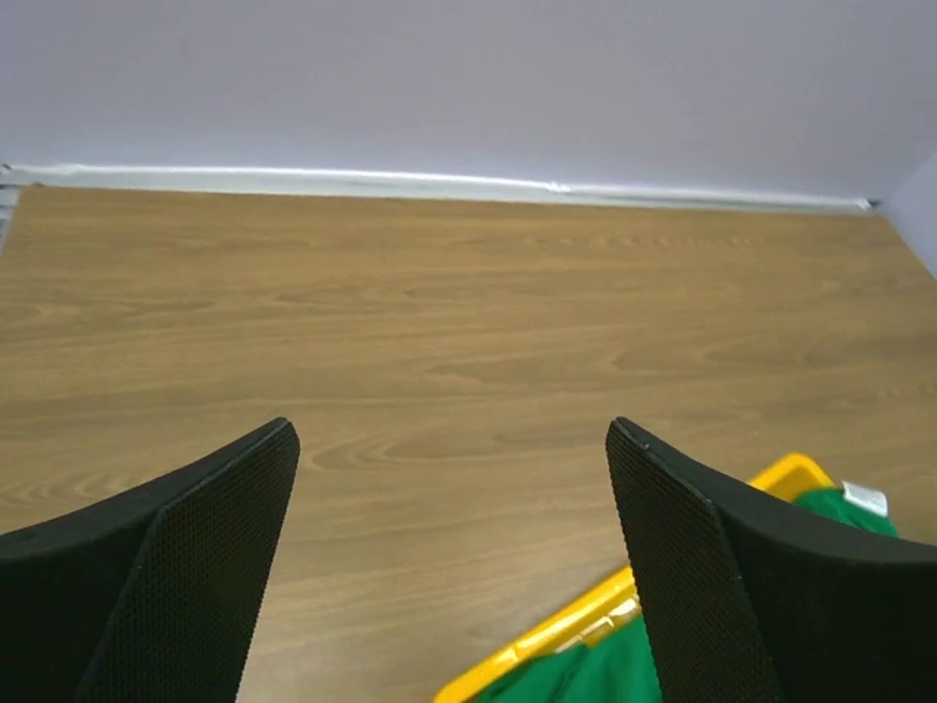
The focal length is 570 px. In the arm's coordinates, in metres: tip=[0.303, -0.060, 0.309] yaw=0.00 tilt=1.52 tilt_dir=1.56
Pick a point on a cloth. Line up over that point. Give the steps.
Cloth: at (612, 672)
Where the gripper would land: (370, 637)
Gap right in the picture ≈ 0.162 m
Gap up in the picture ≈ -0.021 m
Picture right, in the arm's axes = (cos(yaw), sin(yaw)) = (cos(0.00), sin(0.00)) = (1.000, 0.000)
Picture up, in the arm's axes = (-sin(yaw), cos(yaw)) = (0.000, 1.000)
Move = gap right × picture right + gap up × picture up = 0.162 × (1.000, 0.000) + (-0.021) × (0.000, 1.000) = (0.162, -0.021) m
Target = tip + move = (0.303, -0.060) + (0.162, -0.021) = (0.465, -0.081) m
Length of the move = √(0.162² + (-0.021)²) = 0.163 m
Lined up before moving (within 0.02 m)? 0.163 ≥ 0.02, so no
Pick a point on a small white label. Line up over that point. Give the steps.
Small white label: at (870, 498)
Where the gripper would land: (370, 637)
Gap right in the picture ≈ 0.368 m
Gap up in the picture ≈ 0.096 m
Picture right, in the arm's axes = (cos(yaw), sin(yaw)) = (cos(0.00), sin(0.00)) = (1.000, 0.000)
Picture up, in the arm's axes = (-sin(yaw), cos(yaw)) = (0.000, 1.000)
Move = gap right × picture right + gap up × picture up = 0.368 × (1.000, 0.000) + 0.096 × (0.000, 1.000) = (0.368, 0.096) m
Target = tip + move = (0.303, -0.060) + (0.368, 0.096) = (0.671, 0.036) m
Length of the move = √(0.368² + 0.096²) = 0.380 m
Lined up before moving (within 0.02 m)? 0.380 ≥ 0.02, so no
